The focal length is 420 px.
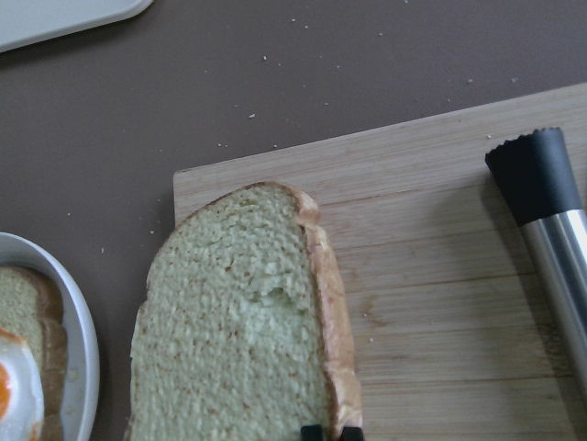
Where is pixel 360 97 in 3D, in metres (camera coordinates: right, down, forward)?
(0.040, -0.073, 0.256)

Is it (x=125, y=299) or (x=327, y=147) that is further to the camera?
(x=125, y=299)

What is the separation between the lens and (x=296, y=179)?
241 millimetres

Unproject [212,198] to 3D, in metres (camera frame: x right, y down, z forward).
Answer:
(-0.050, -0.012, 0.257)

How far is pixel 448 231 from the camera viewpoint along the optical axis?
21.0 cm

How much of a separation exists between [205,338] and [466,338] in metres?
0.12

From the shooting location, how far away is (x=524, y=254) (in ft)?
0.65

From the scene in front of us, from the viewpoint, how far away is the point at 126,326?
10.98 inches

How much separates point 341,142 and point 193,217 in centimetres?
9.1

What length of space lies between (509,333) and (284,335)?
4.13 inches

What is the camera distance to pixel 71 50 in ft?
1.13

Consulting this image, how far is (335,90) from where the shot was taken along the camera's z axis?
0.26m

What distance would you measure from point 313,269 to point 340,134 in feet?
0.35

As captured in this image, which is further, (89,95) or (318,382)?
(89,95)

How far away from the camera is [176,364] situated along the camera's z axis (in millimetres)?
192

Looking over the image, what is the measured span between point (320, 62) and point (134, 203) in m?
0.16

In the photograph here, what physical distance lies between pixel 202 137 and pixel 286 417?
191 mm

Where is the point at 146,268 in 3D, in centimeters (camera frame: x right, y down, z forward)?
(-9.9, 3.3, 28.3)

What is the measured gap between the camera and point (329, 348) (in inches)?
6.53

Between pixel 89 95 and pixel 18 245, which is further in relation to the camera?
pixel 89 95

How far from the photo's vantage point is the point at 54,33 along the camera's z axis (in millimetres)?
340

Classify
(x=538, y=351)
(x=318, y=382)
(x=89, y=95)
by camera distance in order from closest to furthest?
(x=318, y=382) → (x=538, y=351) → (x=89, y=95)

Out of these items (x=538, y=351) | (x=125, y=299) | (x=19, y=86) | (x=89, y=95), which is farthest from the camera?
(x=19, y=86)
